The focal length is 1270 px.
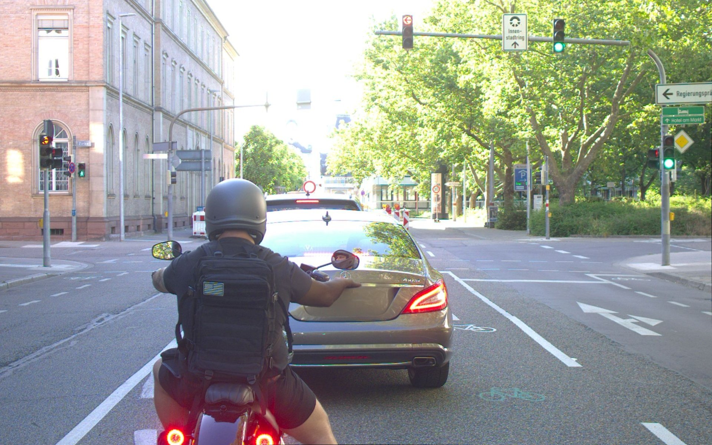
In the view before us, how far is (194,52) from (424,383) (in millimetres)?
60897

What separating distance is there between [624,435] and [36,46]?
4294cm

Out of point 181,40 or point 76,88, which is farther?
point 181,40

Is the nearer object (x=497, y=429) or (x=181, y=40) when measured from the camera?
(x=497, y=429)

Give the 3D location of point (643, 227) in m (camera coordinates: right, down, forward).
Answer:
(11.95, 0.40, 52.33)

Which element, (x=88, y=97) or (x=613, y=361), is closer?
(x=613, y=361)

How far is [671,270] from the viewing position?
2867 cm

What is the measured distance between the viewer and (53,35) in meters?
48.6

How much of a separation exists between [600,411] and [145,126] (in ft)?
156

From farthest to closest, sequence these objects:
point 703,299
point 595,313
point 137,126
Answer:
point 137,126 → point 703,299 → point 595,313

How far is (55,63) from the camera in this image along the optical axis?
1922 inches

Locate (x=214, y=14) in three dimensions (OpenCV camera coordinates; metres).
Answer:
(-8.65, -12.58, 79.13)

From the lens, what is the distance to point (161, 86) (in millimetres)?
59959

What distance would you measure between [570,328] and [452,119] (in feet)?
191

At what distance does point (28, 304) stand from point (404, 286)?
11.5 m

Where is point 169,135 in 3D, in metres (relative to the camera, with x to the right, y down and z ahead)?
(-8.79, -3.93, 60.70)

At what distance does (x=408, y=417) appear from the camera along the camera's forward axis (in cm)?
893

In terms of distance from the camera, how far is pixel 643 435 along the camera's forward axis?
848 centimetres

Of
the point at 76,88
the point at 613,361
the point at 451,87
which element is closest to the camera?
the point at 613,361

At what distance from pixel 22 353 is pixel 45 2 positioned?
37.3 m

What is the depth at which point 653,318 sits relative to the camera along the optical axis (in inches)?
672

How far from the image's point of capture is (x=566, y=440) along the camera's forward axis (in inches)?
323

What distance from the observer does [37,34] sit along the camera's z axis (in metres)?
48.3
